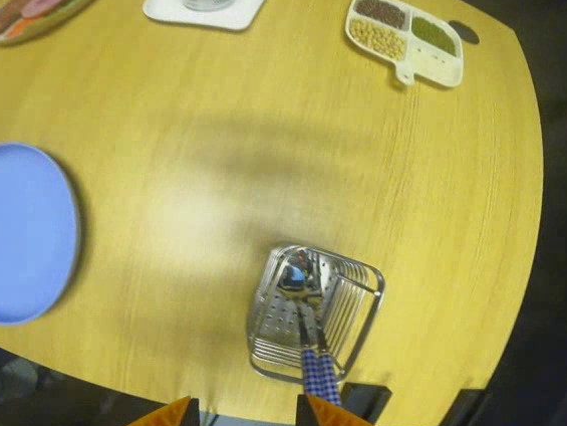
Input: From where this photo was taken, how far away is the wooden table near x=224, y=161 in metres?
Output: 0.311 meters
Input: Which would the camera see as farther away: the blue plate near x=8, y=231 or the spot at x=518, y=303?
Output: The spot at x=518, y=303
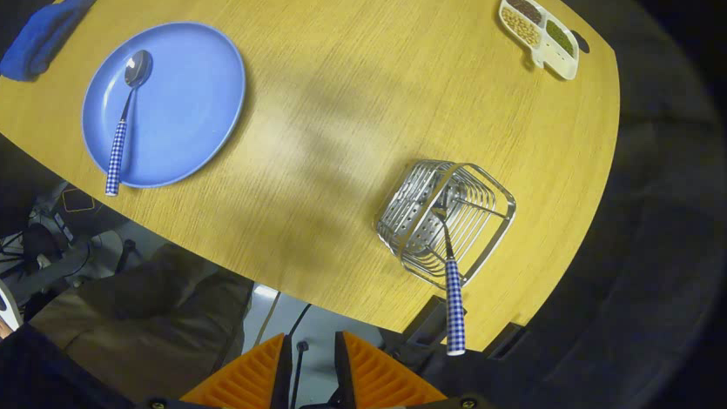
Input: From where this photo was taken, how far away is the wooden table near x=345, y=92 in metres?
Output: 0.273 meters
